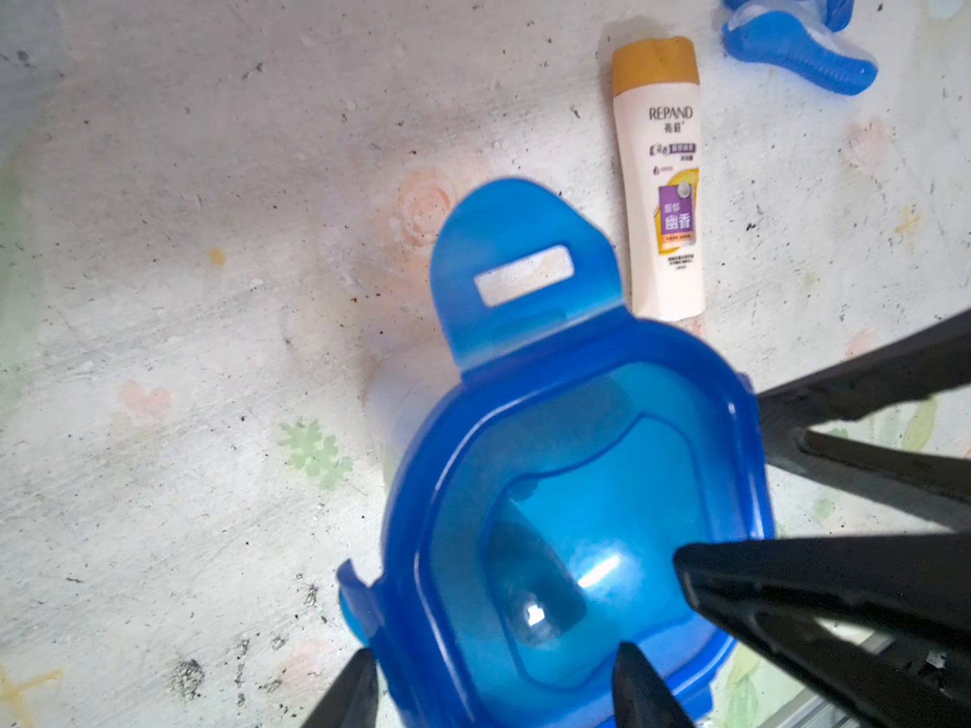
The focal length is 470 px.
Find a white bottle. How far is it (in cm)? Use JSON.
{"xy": [657, 92], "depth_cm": 21.6}
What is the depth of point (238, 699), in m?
0.213
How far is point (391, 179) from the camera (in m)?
0.203
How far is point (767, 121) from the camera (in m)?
0.268
